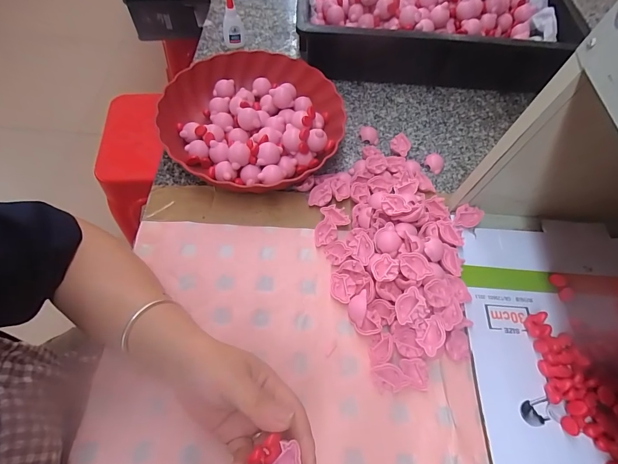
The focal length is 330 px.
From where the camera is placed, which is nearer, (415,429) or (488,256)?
(415,429)

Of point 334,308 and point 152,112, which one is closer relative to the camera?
point 334,308

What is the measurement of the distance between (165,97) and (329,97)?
0.223m

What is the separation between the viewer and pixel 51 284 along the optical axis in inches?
12.02

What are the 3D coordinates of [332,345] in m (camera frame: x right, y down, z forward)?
(0.025, 0.119, 0.346)

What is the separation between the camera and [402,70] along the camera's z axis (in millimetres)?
515

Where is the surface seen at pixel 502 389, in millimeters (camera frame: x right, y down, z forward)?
(192, 156, 327)

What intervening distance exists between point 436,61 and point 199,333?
49.7cm

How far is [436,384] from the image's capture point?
0.333 metres

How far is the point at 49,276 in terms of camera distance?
29.9 centimetres

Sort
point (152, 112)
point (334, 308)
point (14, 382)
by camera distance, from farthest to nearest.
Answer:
point (152, 112), point (334, 308), point (14, 382)

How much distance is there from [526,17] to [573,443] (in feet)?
2.006

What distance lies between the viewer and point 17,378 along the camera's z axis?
0.807 ft

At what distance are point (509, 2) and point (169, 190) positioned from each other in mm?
620

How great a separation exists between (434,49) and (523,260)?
1.040 ft

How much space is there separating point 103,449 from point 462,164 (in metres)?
0.532

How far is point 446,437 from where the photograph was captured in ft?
1.023

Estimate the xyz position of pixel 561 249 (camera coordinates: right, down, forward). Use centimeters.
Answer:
(30.5, 2.1, 40.0)

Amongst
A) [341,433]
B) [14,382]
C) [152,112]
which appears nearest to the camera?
[14,382]

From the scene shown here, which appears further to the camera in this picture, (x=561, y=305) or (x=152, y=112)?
(x=152, y=112)

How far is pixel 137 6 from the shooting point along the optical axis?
0.825 meters

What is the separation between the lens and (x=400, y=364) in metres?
0.327

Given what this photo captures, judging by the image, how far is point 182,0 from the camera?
0.819m
